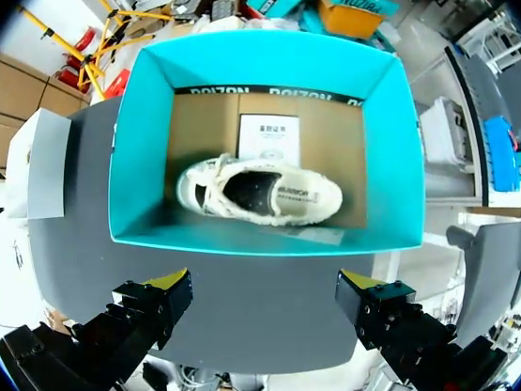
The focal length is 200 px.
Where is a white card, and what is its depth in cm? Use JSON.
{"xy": [269, 136], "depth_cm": 34.6}
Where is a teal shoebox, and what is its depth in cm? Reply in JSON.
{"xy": [172, 66], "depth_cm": 24.6}
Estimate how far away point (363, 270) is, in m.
0.352
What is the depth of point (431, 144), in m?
0.442
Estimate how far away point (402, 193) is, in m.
0.241
